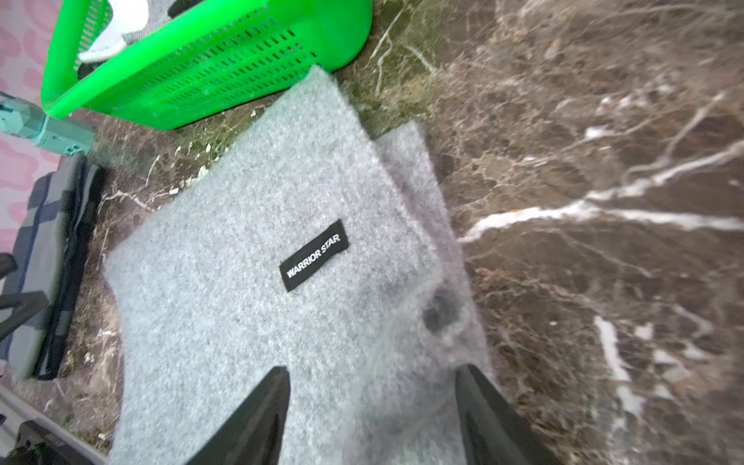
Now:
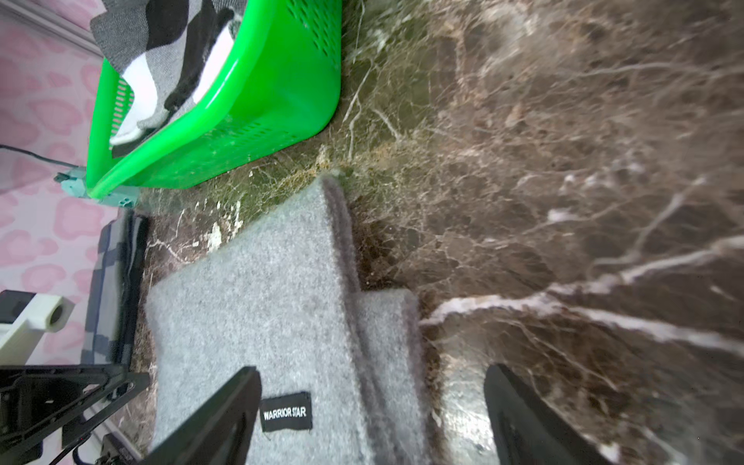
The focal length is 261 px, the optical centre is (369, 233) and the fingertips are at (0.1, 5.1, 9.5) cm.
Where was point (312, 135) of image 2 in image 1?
[334, 70]
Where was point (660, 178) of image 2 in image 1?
[686, 96]
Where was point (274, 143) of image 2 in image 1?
[293, 72]
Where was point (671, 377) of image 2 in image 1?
[698, 258]
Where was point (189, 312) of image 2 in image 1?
[171, 242]
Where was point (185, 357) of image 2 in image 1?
[168, 291]
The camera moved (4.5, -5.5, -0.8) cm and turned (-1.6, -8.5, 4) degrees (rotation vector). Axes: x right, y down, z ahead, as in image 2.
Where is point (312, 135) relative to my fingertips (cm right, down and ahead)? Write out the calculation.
In image 1: (334, 70)
Lens distortion: small
With the camera's turn undone = (334, 70) rotated by (1.6, 8.5, -4) degrees = (361, 63)
Disparity in y = 63 - 135 = -72 px
Pixels from centre = 63 - 233 = -170 px
Depth = (focal length * move down - pixels from centre * move ahead) / disparity = (261 * (-5.5) - (-170) * (-0.8)) / (-72) = (-1435.5 - 136) / (-72) = -1571.5 / (-72) = 21.8 cm
Right of the camera ~ -4.8 cm
Down from the camera ~ -7.7 cm
From the fingertips = (right, down, depth) - fingertips = (-4.8, -7.7, 21.8) - (0.1, 5.1, 9.5) = (-4.9, -12.8, 12.3) cm
If I closed now, would that point be between the fingertips? no
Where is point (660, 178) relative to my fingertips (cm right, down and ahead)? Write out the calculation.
In image 1: (686, 96)
Lens distortion: small
With the camera's turn undone = (686, 96) rotated by (1.6, 8.5, -4) degrees = (798, 24)
Disparity in y = 24 - 178 = -154 px
Pixels from centre = 24 - 233 = -209 px
Depth = (focal length * move down - pixels from centre * move ahead) / disparity = (261 * (-5.5) - (-209) * (-0.8)) / (-154) = (-1435.5 - 167.2) / (-154) = -1602.7 / (-154) = 10.4 cm
Right of the camera = (x - centre x) * depth / focal length = (660 - 369) * 10.4 / 261 = 11.6 cm
Down from the camera = (y - centre y) * depth / focal length = (178 - 233) * 10.4 / 261 = -2.2 cm
From the fingertips = (right, down, depth) - fingertips = (11.6, -2.2, 10.4) - (0.1, 5.1, 9.5) = (11.5, -7.3, 0.9) cm
If I closed now, would that point be between the fingertips? no
